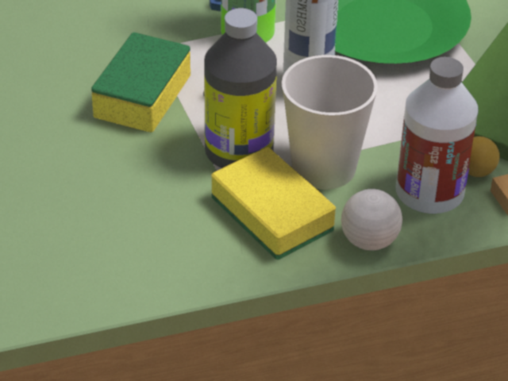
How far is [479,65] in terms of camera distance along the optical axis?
150.1cm

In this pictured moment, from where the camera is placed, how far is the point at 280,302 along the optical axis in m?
1.294

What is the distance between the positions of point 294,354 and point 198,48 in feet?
2.805

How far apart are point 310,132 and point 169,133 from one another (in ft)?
0.597

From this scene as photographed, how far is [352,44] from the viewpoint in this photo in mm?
1549

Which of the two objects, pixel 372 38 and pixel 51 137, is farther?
pixel 372 38

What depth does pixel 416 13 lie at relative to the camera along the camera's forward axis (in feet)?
5.230

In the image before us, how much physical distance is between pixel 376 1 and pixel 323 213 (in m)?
0.387

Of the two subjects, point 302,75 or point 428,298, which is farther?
point 428,298

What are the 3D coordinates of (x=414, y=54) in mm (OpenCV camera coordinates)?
(174, -147, 1528)

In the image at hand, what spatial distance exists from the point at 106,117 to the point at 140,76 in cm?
5.5

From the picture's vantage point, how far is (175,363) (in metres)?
2.263

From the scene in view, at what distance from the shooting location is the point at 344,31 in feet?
5.143

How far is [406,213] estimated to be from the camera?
1.361 metres

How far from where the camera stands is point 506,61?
1507mm

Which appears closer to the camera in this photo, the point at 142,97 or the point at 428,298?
the point at 142,97

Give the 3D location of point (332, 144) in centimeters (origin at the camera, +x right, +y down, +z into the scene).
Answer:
(7.4, -4.4, 133.2)
